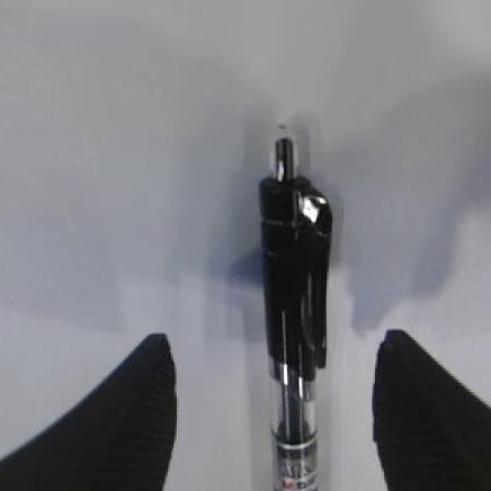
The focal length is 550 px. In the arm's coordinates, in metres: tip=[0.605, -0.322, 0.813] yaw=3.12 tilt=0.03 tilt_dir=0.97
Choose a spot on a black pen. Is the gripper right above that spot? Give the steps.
Black pen: pixel (295, 321)
Spot straight below the gripper: (271, 330)
Gap right in the picture ≈ 0.006 m
Gap up in the picture ≈ 0.002 m
Picture right, in the arm's axes = (cos(yaw), sin(yaw)) = (cos(3.12), sin(3.12)) = (-1.000, 0.022)
Picture up, in the arm's axes = (-sin(yaw), cos(yaw)) = (-0.022, -1.000)
Move = gap right * picture right + gap up * picture up = 0.006 * (-1.000, 0.022) + 0.002 * (-0.022, -1.000) = (-0.006, -0.002) m
Goal = tip + move = (0.605, -0.322) + (-0.006, -0.002) = (0.599, -0.324) m
Distance to move = sqrt((-0.006)^2 + (-0.002)^2) = 0.006 m
Lined up (within 0.02 m)? 0.006 < 0.02, so yes
